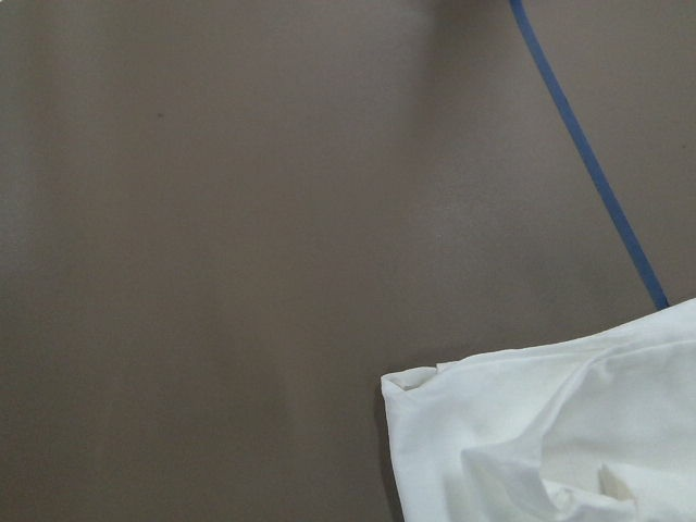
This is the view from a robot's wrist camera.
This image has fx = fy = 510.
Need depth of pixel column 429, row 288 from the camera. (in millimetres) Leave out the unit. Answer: 306
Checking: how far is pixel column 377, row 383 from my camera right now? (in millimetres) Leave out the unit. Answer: 283
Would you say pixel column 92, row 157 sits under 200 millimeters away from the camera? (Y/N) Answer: N.
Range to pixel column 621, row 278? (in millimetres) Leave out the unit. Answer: 317
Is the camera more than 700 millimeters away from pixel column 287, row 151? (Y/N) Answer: N.
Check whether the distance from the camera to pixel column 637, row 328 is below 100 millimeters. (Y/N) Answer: N.
